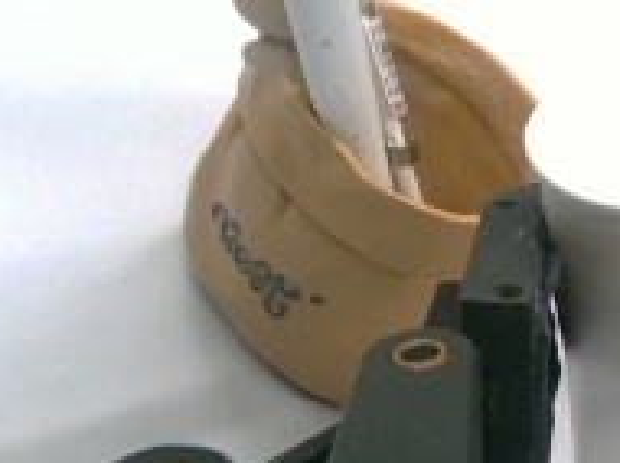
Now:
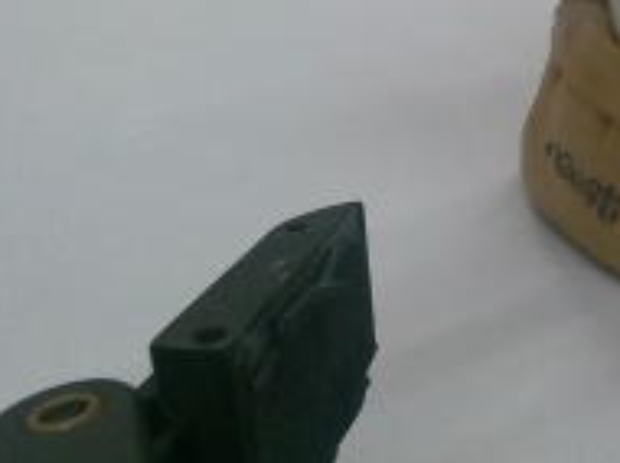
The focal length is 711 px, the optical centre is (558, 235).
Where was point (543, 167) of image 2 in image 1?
[207, 230]
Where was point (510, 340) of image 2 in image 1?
[108, 455]
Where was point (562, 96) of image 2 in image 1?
[241, 153]
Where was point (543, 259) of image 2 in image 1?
[187, 343]
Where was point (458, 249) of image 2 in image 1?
[65, 316]
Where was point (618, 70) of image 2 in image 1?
[308, 144]
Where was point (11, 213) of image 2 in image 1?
out of view
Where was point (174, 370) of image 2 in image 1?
on the gripper
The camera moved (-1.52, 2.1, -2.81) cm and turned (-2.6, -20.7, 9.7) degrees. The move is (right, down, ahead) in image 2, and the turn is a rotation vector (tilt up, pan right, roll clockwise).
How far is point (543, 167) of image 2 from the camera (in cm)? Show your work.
In image 1: (207, 230)
Lens distortion: small
With the camera's turn undone = (207, 230) rotated by (2.6, 20.7, -9.7) degrees = (489, 232)
Disparity in y = 232 - 167 = 65 px
Pixels from centre = 232 - 235 = -3 px
Depth = (focal length * move down - pixels from centre * move ahead) / disparity = (711 * 2.1 - (-3) * (-2.81)) / 65 = (1493.1 - 8.43) / 65 = 1484.67 / 65 = 22.8 cm
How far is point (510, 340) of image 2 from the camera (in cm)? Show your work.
In image 1: (108, 455)
Lens distortion: small
With the camera's turn undone = (108, 455) rotated by (2.6, 20.7, -9.7) degrees = (447, 436)
Disparity in y = 436 - 340 = 96 px
Pixels from centre = 436 - 235 = 201 px
Depth = (focal length * move down - pixels from centre * move ahead) / disparity = (711 * 2.1 - 201 * (-2.81)) / 96 = (1493.1 - (-564.81)) / 96 = 2057.91 / 96 = 21.4 cm
